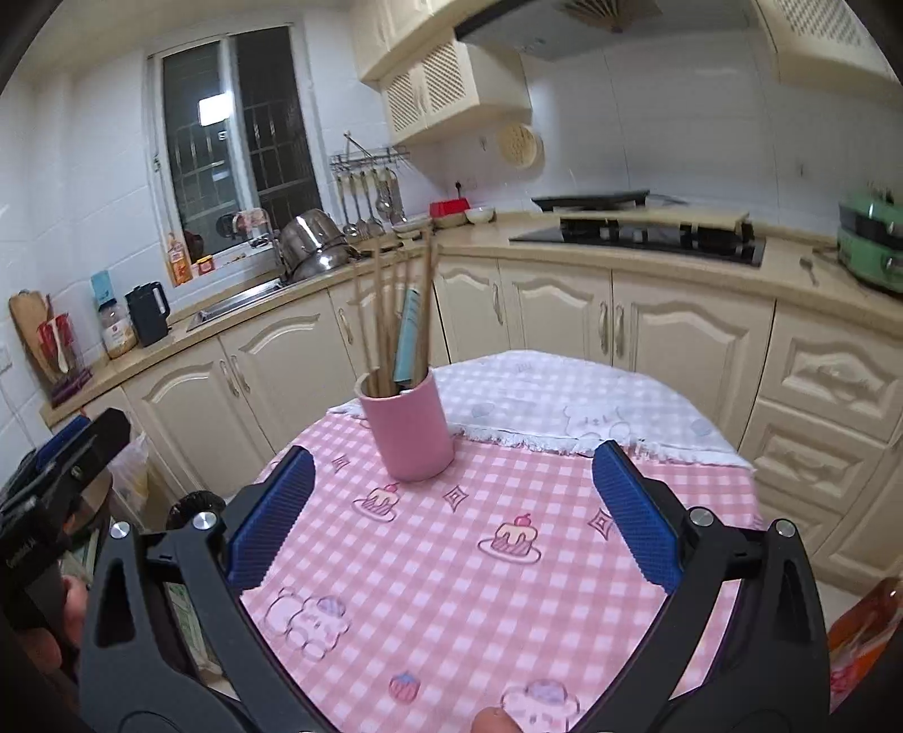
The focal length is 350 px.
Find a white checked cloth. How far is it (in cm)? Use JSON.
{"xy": [537, 400], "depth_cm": 44.1}
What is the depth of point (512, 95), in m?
1.193
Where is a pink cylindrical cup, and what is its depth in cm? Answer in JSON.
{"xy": [409, 426], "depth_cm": 32.6}
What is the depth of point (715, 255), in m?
0.627
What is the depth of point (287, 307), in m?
1.099
